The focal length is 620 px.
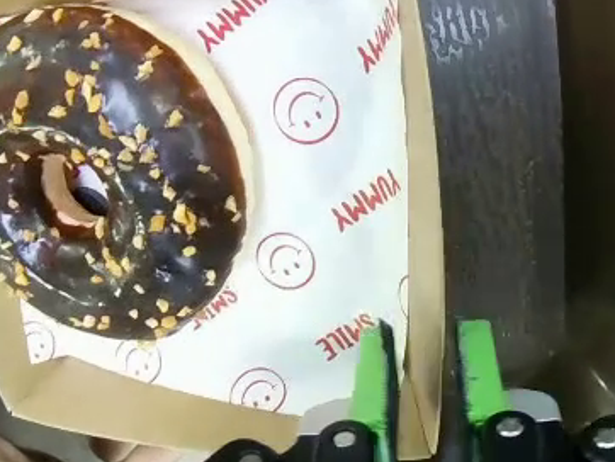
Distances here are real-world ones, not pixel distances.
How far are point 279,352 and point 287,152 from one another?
0.185 feet

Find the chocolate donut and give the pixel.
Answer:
(94, 191)

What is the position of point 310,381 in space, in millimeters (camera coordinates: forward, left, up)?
(169, 0, -42)

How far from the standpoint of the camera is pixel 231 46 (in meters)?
0.142

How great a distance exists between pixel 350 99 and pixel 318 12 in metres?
0.022

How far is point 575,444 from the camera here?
0.093 meters

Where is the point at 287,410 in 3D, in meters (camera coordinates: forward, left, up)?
(0.175, 0.006, -0.052)

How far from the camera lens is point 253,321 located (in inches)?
6.55

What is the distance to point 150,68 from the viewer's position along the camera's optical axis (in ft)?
0.433

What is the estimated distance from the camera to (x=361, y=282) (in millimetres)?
156

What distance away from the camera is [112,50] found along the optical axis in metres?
0.132

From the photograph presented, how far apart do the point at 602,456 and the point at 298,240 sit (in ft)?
0.297

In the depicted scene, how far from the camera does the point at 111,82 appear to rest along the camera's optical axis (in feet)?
0.429

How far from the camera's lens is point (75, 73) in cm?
13.2
